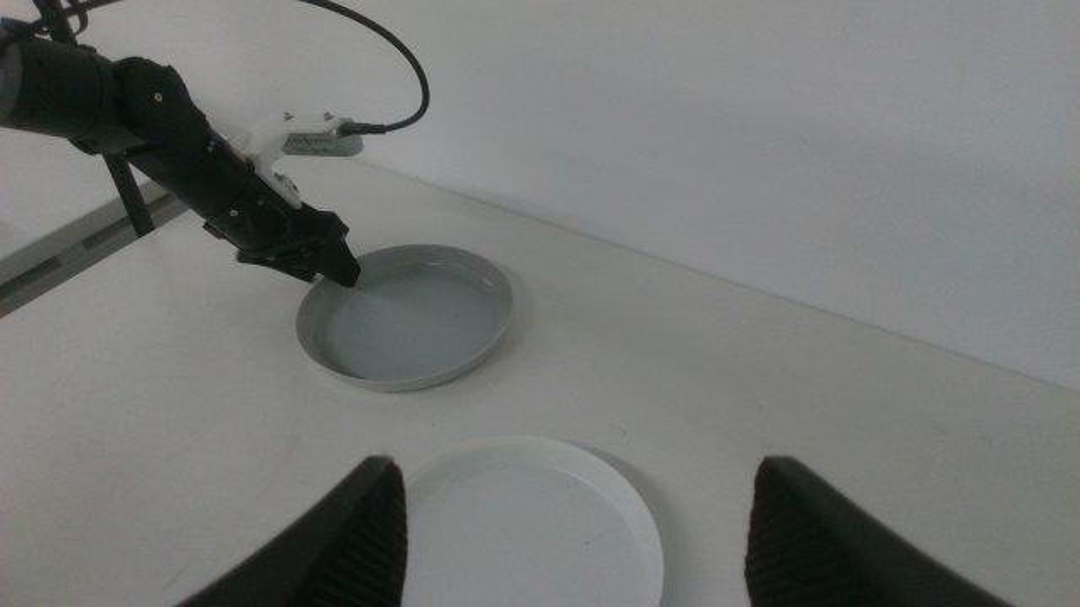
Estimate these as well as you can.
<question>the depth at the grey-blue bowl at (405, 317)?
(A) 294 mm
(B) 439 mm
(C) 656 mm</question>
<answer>C</answer>
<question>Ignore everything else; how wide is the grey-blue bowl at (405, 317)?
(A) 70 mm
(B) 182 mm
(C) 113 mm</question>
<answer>B</answer>
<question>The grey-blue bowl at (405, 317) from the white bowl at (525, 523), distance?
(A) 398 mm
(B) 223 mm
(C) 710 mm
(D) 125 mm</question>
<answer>B</answer>
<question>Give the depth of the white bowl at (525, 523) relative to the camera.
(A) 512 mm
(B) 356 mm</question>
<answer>A</answer>
